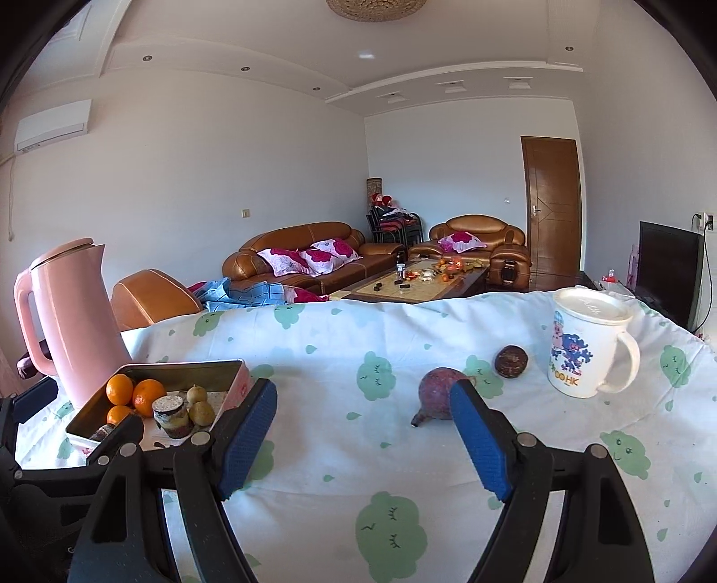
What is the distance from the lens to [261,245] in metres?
2.59

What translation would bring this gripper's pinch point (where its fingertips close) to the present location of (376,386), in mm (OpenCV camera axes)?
(15, 49, 166)

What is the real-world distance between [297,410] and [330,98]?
447.1 cm

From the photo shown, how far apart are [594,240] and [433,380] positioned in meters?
4.01

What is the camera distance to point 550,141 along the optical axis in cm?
276.9

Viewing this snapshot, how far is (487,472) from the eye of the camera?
0.221 feet

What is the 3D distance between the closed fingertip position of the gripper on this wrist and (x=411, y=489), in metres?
0.11

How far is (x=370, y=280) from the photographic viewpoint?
198.1cm

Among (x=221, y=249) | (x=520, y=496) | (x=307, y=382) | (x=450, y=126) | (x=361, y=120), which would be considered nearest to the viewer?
(x=520, y=496)

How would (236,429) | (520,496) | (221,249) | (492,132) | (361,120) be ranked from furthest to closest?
1. (361,120)
2. (492,132)
3. (221,249)
4. (236,429)
5. (520,496)

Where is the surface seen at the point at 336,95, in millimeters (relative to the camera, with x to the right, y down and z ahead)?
(-383, -3190, 3206)

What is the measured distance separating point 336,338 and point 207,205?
2.66m

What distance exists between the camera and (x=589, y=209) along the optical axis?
272.1 cm

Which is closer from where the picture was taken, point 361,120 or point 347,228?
point 347,228

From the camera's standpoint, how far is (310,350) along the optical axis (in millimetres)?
337

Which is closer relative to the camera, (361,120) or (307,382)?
(307,382)

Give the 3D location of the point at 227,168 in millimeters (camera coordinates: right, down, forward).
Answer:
(-1411, -1468, 2377)

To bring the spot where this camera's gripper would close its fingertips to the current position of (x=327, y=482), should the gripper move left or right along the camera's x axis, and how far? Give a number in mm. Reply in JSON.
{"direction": "left", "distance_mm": 27}

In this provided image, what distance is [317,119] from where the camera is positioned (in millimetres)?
3292

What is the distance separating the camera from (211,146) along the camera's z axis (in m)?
2.15

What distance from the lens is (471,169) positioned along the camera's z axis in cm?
357.2

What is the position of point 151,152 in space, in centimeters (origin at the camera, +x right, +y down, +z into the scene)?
(-191.0, -141.8, 163.8)

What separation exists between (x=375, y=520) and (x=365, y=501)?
0.062ft

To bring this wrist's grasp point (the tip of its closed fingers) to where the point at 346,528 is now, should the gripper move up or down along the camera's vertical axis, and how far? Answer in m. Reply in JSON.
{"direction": "down", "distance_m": 0.107}

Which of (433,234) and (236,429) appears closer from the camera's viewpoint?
(236,429)

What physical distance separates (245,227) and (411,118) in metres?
3.26

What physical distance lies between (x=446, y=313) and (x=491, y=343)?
6.9cm
